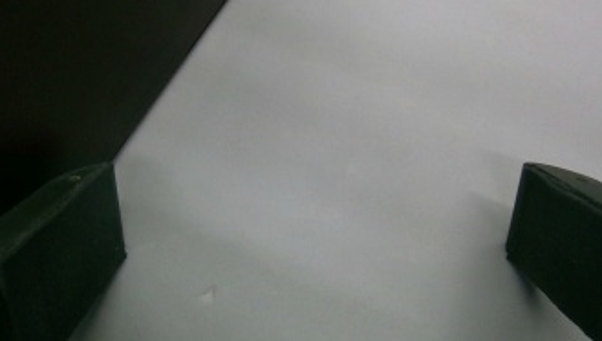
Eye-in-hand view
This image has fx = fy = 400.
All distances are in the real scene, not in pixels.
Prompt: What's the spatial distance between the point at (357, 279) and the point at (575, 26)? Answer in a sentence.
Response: Going straight from the point at (357, 279) to the point at (575, 26) covers 123 mm.

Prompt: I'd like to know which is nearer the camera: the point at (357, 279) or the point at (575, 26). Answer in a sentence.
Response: Looking at the point at (357, 279) and the point at (575, 26), what sits nearer the lens is the point at (357, 279).

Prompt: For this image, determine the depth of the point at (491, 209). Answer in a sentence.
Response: Measured from the camera, the point at (491, 209) is 124 mm away.

